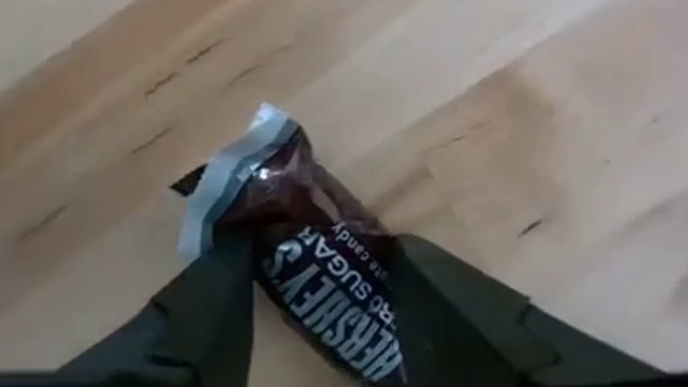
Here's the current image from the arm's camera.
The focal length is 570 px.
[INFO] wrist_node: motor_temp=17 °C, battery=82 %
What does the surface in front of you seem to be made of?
It seems to be made of light-coloured wood.
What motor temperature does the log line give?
17 °C
How far is the dark brown candy bar @ (317,293) from me, looking through this camera (millimeters)?
roughly 96 mm
Is the point at (601,286) at a shallower depth than the point at (145,347)? Write 1 for yes and 0 for no.
0
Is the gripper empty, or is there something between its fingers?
There is a wrapped candy between its fingers.
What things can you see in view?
A wrapped Hershey's candy, dark gripper fingers and a wooden surface.
Depth of the point at (617,293) from the viewer (millimeters)?
roughly 110 mm
Let me check the distance from the dark brown candy bar @ (317,293) to the point at (455,96). Give it in millimeters.
roughly 40 mm
